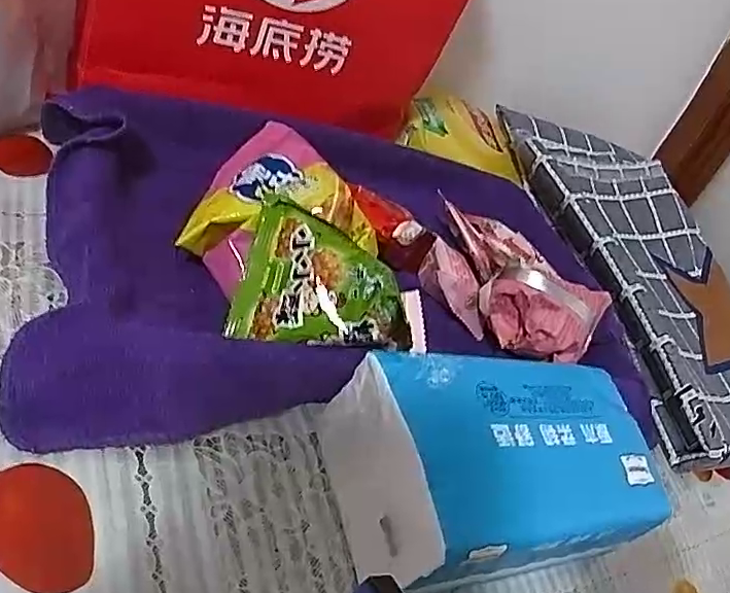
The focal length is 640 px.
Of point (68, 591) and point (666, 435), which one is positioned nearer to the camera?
point (68, 591)

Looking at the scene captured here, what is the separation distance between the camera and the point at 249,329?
0.865 ft

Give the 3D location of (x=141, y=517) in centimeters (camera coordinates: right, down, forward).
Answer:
(-7.9, 7.9, 20.7)

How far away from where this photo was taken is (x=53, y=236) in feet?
0.846

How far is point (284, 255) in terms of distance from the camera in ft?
0.877

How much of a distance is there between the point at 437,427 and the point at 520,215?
298 mm

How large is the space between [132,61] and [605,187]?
44.3cm

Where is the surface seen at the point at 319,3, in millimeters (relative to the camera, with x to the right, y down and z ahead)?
(-16, -180, 361)

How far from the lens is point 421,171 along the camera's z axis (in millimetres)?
460

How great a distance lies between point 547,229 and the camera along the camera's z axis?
0.476 m

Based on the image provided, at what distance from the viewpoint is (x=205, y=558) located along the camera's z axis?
0.681ft

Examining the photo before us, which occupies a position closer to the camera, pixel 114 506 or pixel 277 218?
pixel 114 506

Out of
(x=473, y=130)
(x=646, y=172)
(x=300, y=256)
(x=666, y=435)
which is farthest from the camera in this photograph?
(x=646, y=172)

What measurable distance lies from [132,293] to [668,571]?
335 mm

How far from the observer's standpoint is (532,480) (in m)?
0.230

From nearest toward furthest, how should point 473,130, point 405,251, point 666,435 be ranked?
point 405,251 → point 666,435 → point 473,130

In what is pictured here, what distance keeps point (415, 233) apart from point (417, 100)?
0.196m

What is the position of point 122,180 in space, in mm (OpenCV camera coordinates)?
(-122, -64, 310)

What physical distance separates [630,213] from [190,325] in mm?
484

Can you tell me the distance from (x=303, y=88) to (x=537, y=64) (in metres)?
0.308

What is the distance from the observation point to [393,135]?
17.99 inches

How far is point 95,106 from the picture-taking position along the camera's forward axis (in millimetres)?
322

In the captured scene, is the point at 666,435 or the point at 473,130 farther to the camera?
the point at 473,130
